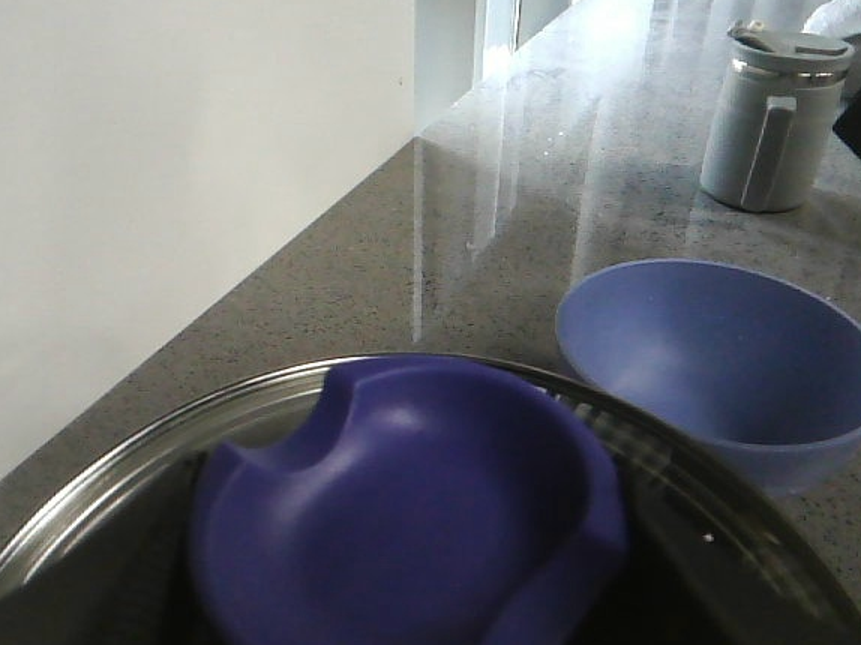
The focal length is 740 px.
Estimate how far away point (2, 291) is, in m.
0.340
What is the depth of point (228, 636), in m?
0.088
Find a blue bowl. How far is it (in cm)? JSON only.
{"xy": [426, 539], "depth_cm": 11.0}
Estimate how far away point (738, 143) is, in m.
0.589
